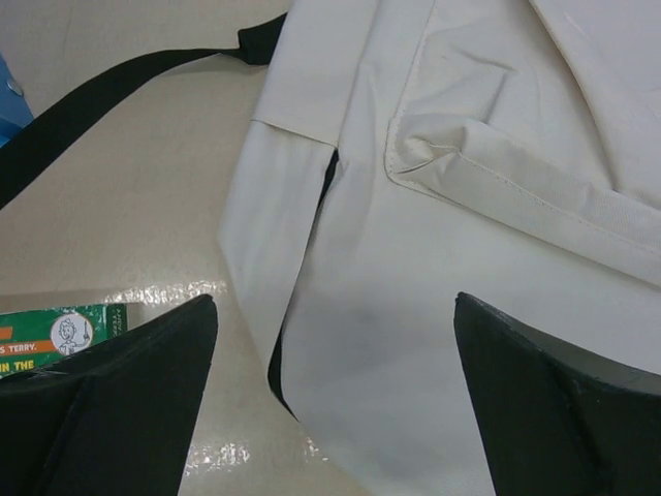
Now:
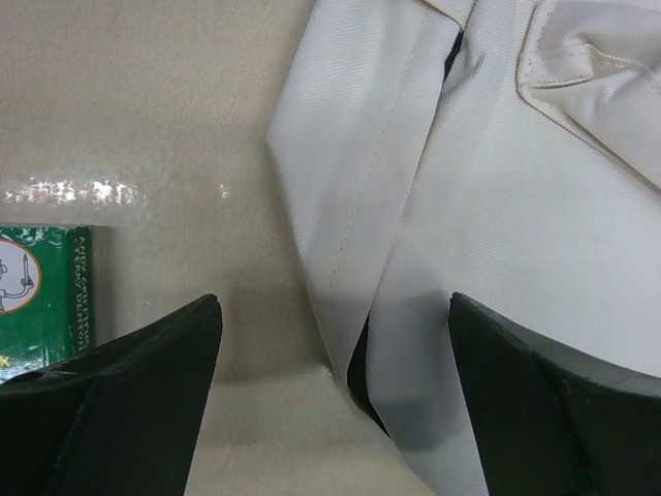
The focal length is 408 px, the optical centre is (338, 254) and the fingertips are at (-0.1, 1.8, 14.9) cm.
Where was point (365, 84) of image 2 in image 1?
[274, 197]
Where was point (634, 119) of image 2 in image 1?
[466, 181]
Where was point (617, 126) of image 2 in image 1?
[456, 188]
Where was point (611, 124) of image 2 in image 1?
[452, 187]
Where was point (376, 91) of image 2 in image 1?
[281, 199]
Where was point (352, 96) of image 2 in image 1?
[267, 207]
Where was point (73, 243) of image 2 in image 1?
[112, 312]
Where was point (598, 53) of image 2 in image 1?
[430, 145]
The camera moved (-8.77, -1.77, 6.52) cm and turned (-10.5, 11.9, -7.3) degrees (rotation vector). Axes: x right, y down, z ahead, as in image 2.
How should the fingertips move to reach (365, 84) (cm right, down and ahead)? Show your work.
Match in image 1: (274, 197)
Lens distortion: small
Without the rotation = (274, 197) rotated by (10.5, -11.9, 7.3) degrees = (191, 98)
Disparity in x = 191 - 365 = -174 px
Pixels from centre = 191 - 338 = -147 px
Depth = (focal length × move right - pixels from centre × move ahead) / disparity = (408 × (-8.77) - (-147) × 6.52) / (-174) = (-3578.16 - (-958.44)) / (-174) = -2619.72 / (-174) = 15.1 cm
Right of the camera = (x - centre x) × depth / focal length = (365 - 338) × 15.1 / 408 = 1.0 cm
Down from the camera = (y - centre y) × depth / focal length = (84 - 254) × 15.1 / 408 = -6.3 cm
Offset = (right, down, depth) - fingertips = (1.0, -6.3, 15.1) - (-0.1, 1.8, 14.9) = (1.1, -8.1, 0.2) cm
Would closing now pinch that exact spot? no
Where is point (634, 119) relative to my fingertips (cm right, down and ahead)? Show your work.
Match in image 1: (466, 181)
Lens distortion: small
Without the rotation = (466, 181) rotated by (10.5, -11.9, 7.3) degrees = (394, 117)
Disparity in x = 394 - 634 = -240 px
Pixels from centre = 394 - 338 = 56 px
Depth = (focal length × move right - pixels from centre × move ahead) / disparity = (408 × (-8.77) - 56 × 6.52) / (-240) = (-3578.16 - 365.12) / (-240) = -3943.28 / (-240) = 16.4 cm
Right of the camera ≈ 12.1 cm
Down from the camera ≈ -5.5 cm
Offset = (right, down, depth) - fingertips = (12.1, -5.5, 16.4) - (-0.1, 1.8, 14.9) = (12.2, -7.3, 1.5) cm
Would closing now pinch that exact spot? no
